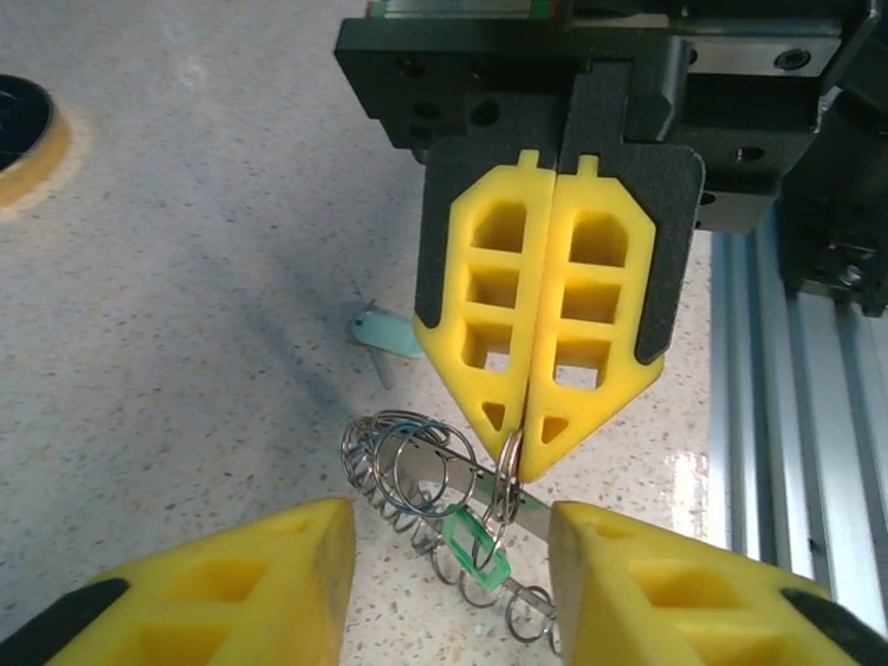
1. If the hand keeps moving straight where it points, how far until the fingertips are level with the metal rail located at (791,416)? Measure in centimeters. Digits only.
17.6
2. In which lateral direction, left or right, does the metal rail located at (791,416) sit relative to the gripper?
right
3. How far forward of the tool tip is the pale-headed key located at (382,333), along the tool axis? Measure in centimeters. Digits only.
21.3
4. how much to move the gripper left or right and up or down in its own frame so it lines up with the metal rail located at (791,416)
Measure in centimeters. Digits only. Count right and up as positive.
(18.6, -10.2)
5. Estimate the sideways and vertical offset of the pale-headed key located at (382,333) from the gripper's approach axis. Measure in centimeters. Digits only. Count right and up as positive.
(-4.1, -7.2)
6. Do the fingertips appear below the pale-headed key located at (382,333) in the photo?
yes
